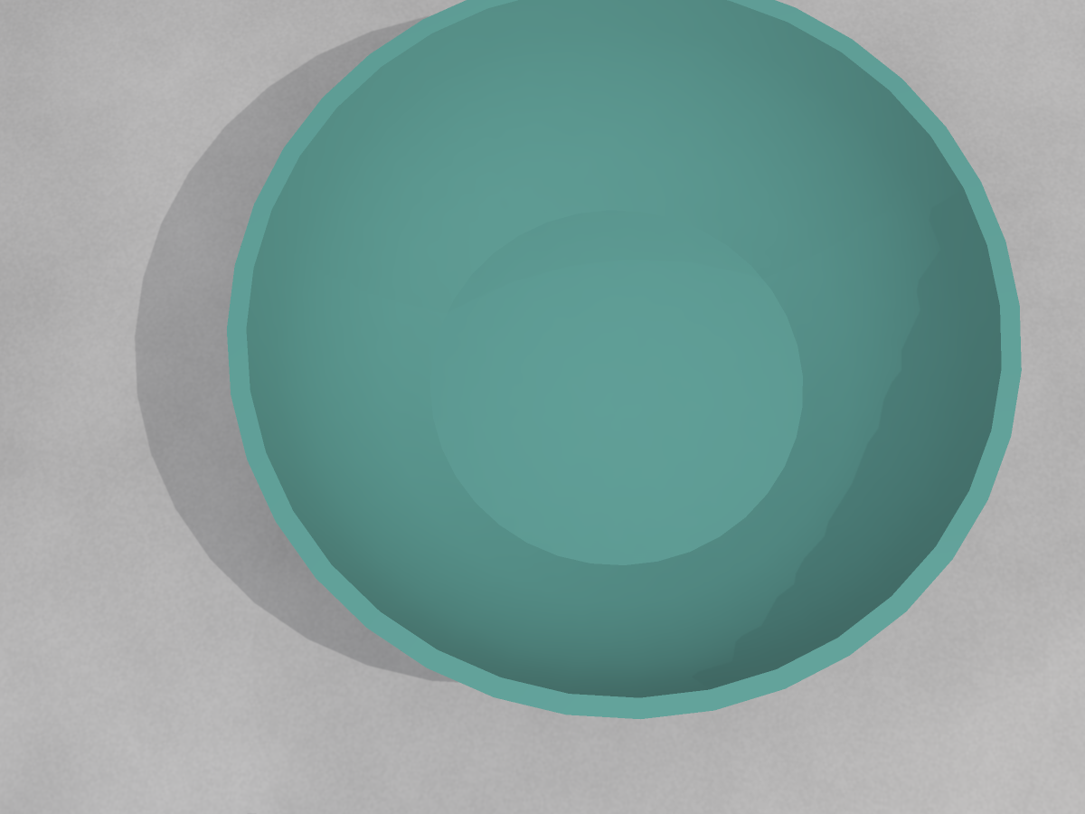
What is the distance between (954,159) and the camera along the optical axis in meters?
0.25

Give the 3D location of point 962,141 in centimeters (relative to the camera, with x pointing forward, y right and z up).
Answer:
(29.1, 7.7, 4.8)

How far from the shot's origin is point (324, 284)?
262 mm

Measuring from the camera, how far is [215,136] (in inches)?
11.55

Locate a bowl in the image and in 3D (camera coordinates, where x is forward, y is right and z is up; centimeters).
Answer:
(624,349), at (27.6, 1.4, 1.0)

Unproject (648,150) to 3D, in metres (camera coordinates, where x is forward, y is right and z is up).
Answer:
(0.280, 0.019, 0.045)

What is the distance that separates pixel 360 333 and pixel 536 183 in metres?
0.04

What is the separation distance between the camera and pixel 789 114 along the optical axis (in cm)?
26.9

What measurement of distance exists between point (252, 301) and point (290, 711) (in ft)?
0.23

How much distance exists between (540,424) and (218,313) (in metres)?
0.06

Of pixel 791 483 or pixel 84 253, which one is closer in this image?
pixel 791 483

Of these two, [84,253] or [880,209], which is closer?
[880,209]

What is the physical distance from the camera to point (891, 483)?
253 mm

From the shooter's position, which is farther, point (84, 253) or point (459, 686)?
point (84, 253)

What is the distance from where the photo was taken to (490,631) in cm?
24.5

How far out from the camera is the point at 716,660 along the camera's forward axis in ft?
0.78

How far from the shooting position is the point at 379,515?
255 mm

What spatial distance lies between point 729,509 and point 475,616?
0.05 metres
